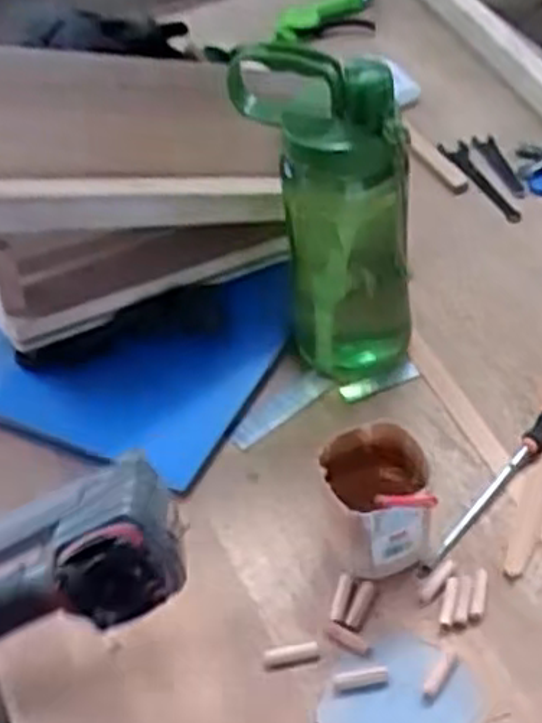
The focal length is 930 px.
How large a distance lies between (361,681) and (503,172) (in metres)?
0.60

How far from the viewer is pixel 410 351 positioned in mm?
841

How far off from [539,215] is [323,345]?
0.985ft

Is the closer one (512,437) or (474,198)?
(512,437)

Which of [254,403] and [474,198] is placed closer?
[254,403]

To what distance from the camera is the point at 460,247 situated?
934 mm

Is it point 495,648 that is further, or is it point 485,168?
point 485,168

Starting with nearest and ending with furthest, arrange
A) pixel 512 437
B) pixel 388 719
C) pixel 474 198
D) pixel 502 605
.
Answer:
pixel 388 719, pixel 502 605, pixel 512 437, pixel 474 198

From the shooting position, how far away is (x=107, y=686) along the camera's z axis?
64.5cm

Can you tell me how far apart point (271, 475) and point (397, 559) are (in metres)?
0.14

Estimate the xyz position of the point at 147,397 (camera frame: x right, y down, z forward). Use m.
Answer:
(-0.105, 0.032, 0.813)

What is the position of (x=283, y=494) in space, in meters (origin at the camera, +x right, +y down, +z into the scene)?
(0.010, 0.107, 0.744)

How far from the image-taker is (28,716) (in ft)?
2.08

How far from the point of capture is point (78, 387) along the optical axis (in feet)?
2.69

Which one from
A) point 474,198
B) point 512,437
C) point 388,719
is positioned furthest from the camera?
point 474,198

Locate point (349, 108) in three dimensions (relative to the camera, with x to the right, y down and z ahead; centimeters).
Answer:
(5.8, -18.0, 69.5)

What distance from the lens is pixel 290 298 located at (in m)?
0.82

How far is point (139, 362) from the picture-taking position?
0.82 meters

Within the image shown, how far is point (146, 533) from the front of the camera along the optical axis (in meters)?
0.49

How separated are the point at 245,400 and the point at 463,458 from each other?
0.650 feet

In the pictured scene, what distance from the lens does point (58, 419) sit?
0.81m

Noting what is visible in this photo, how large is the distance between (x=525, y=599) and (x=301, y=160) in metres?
0.36

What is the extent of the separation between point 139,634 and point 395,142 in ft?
1.32
